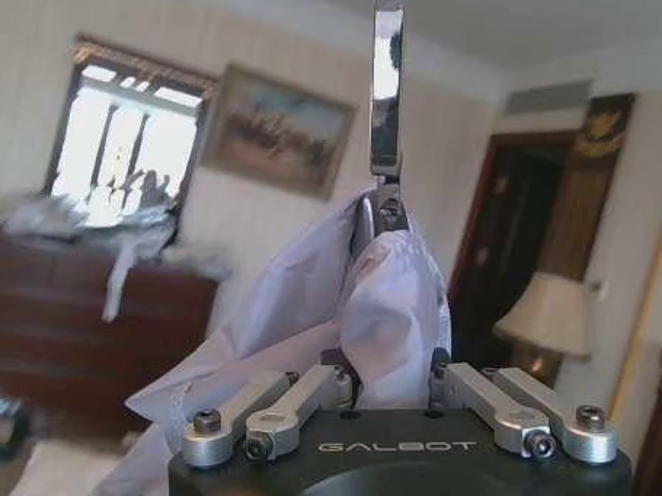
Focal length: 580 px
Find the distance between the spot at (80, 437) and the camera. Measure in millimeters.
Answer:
around 2827 millimeters
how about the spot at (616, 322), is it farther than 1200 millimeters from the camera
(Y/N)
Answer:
Y
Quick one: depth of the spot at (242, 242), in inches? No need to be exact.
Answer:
around 136 inches
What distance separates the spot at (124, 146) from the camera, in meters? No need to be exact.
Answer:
around 3.12 meters
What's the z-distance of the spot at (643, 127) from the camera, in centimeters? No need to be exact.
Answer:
around 260 centimeters
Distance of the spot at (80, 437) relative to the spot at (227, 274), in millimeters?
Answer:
around 1046 millimeters
